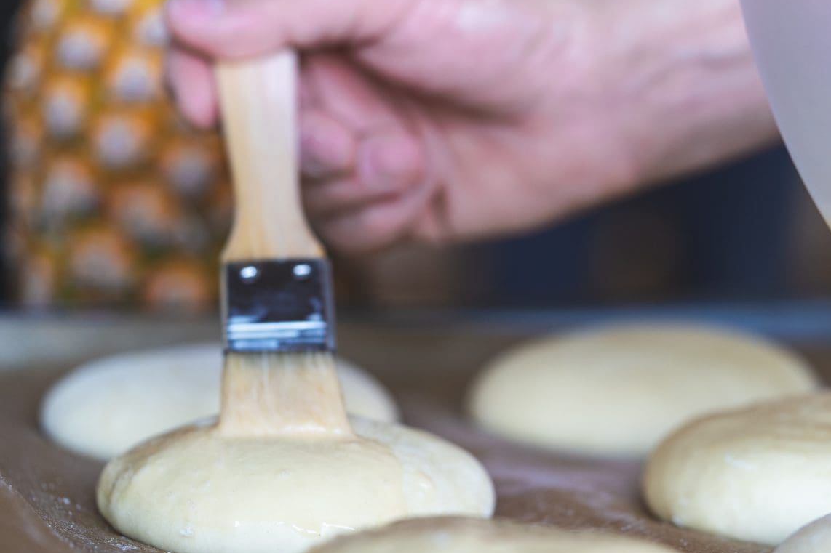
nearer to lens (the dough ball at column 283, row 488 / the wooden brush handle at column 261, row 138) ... The dough ball
